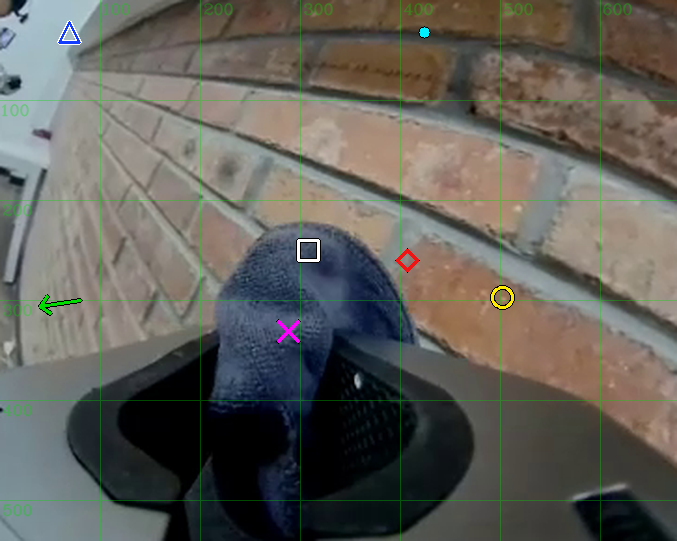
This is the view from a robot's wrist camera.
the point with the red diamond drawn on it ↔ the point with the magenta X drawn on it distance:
91 mm
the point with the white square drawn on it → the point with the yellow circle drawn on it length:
101 mm
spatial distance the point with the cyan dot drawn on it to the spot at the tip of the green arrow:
1068 mm
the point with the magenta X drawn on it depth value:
87 mm
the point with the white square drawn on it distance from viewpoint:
97 mm
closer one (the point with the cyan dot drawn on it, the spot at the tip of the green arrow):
the point with the cyan dot drawn on it
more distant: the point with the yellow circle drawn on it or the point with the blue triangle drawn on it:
the point with the blue triangle drawn on it
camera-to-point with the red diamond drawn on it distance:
158 mm
